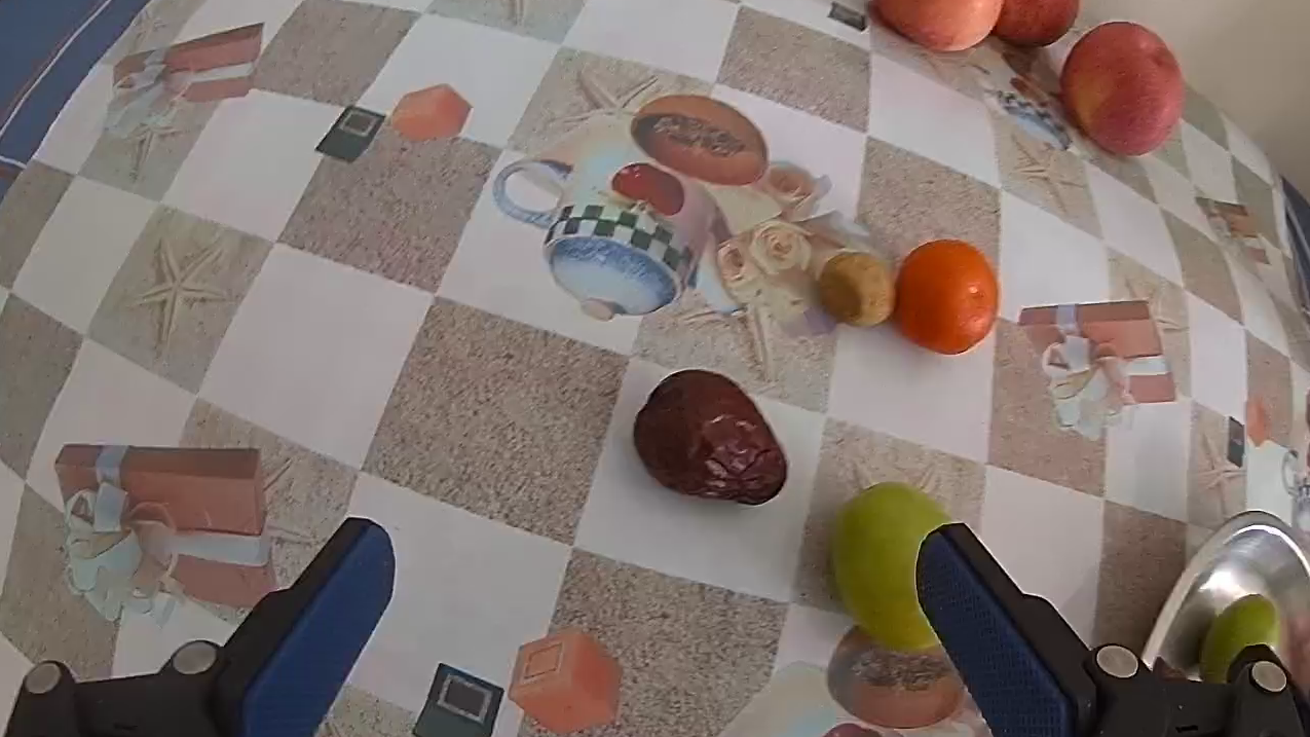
How far off is the wrinkled dark date from whoever took this picture?
a. 156 millimeters
b. 79 millimeters
a. 156 millimeters
How far off is the counter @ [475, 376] from whoever took this picture?
a. 103 millimeters
b. 184 millimeters
b. 184 millimeters
How far off is the smooth green fruit from whoever took this picture?
a. 232 millimeters
b. 148 millimeters
b. 148 millimeters
Quick check: width of the wrinkled dark date?
a. 21 millimeters
b. 41 millimeters
b. 41 millimeters
